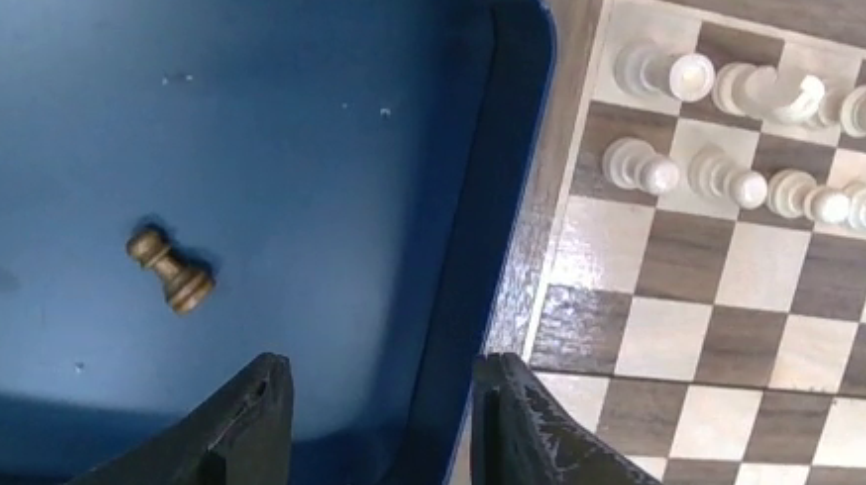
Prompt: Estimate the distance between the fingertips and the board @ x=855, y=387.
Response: Roughly 23.2 cm

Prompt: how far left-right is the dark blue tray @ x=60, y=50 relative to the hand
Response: 9.9 cm left

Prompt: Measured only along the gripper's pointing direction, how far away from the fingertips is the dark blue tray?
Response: Roughly 11.8 cm

